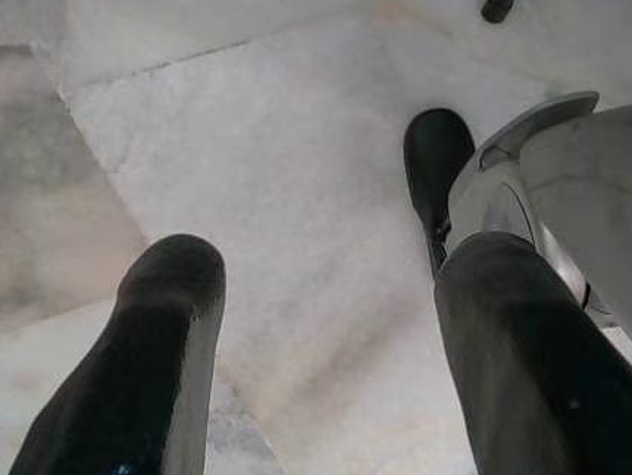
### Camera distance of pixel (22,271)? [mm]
650 millimetres.

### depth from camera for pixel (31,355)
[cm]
67 centimetres.

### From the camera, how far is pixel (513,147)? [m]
0.28 metres.

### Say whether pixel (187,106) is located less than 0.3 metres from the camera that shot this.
No.

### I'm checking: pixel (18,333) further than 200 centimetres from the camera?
No.

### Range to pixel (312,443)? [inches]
26 inches.

